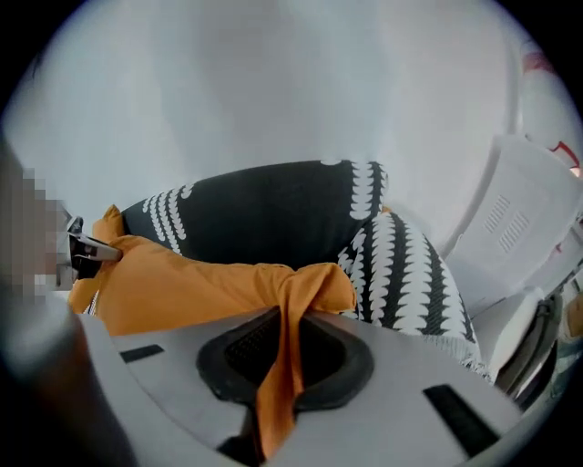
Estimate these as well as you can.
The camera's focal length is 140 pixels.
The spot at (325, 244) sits 33 cm from the camera.
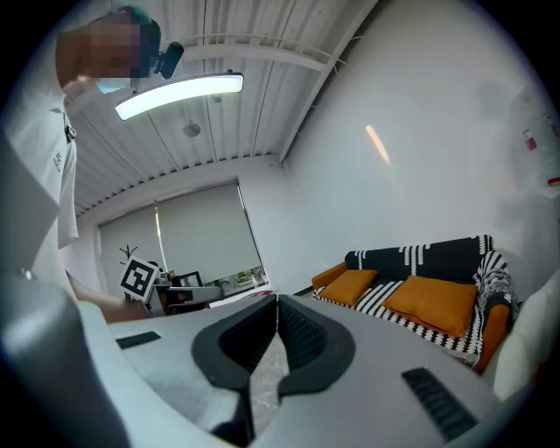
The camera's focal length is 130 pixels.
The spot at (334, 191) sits 170 cm from the camera.
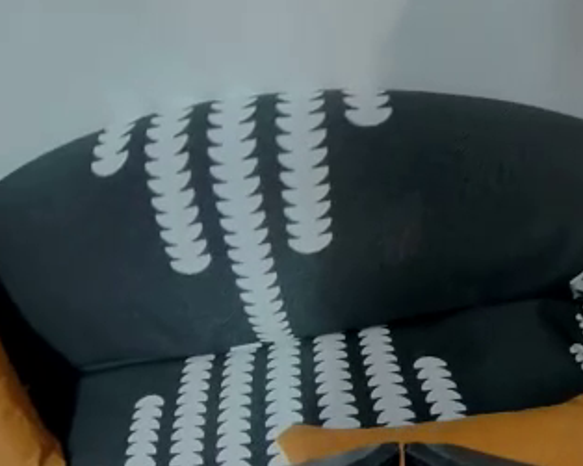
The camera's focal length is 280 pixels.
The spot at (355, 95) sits 29 cm from the camera.
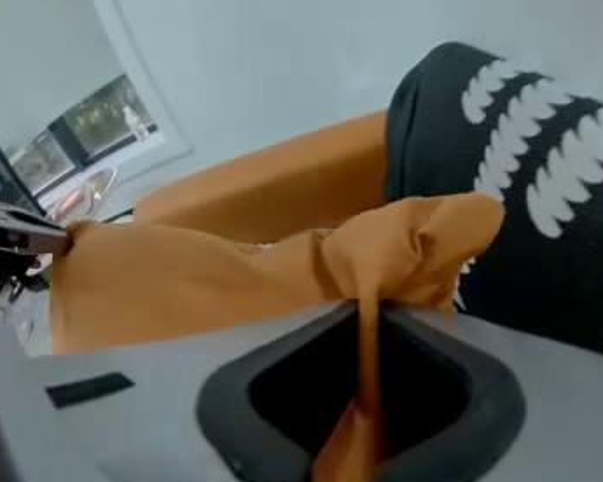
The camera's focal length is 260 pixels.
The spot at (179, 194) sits 50 cm from the camera.
